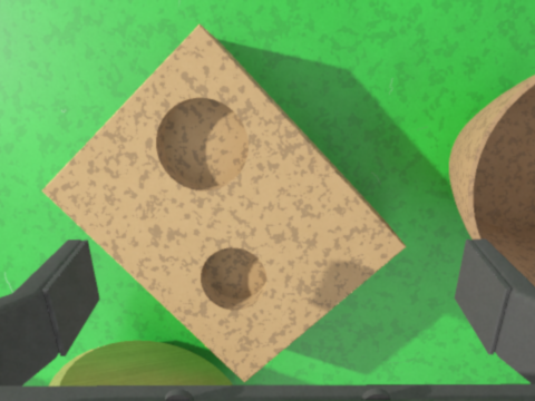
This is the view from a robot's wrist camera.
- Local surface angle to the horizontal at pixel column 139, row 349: 90°
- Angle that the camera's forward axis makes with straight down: 13°
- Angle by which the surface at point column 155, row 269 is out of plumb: 90°
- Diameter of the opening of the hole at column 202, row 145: 3.5 centimeters
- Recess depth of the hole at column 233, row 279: 1.1 centimeters
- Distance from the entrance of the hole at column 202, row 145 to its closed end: 1.0 centimeters
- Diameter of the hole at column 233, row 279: 2.7 centimeters
